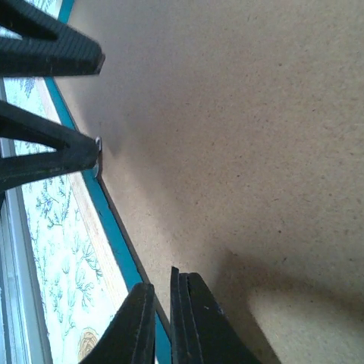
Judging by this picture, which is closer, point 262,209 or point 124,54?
point 262,209

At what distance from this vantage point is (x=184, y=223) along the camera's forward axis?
0.116 metres

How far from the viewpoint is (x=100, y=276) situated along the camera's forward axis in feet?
0.600

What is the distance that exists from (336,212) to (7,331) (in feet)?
1.177

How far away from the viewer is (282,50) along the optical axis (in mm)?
90

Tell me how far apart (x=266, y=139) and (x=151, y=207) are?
0.194 ft

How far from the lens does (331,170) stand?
0.077 metres

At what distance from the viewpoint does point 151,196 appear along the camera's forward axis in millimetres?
133

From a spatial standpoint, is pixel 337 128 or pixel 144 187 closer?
pixel 337 128

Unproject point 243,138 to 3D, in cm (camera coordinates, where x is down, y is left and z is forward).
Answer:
(-1.3, -1.8, 9.7)

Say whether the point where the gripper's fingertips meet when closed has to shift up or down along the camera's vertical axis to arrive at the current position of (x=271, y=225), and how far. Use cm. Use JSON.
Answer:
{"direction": "up", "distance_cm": 2.3}

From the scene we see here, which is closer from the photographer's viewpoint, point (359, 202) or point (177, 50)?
point (359, 202)

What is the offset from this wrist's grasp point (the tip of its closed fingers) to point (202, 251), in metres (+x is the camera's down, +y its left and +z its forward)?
(-0.012, -0.012, 0.012)

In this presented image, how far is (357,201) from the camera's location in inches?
2.84

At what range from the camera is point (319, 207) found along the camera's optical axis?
0.078 m

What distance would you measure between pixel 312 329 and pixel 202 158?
0.193 ft

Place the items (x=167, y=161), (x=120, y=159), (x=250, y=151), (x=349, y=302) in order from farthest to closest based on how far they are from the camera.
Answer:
(x=120, y=159)
(x=167, y=161)
(x=250, y=151)
(x=349, y=302)

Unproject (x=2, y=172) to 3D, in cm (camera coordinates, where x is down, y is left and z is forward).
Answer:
(-0.4, 7.6, 13.1)

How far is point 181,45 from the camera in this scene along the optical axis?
12.5 cm

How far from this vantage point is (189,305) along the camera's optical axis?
0.073 m

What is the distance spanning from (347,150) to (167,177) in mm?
66

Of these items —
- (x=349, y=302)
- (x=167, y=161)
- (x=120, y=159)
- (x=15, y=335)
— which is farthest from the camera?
(x=15, y=335)

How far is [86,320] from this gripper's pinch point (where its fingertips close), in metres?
0.120

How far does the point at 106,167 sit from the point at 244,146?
0.090m

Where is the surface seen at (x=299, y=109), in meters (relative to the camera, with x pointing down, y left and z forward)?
(-0.018, -0.029, 0.084)

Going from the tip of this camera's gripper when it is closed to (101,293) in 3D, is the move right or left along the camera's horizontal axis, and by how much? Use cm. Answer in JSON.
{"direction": "left", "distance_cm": 4.0}

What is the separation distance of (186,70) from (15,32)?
0.215 ft
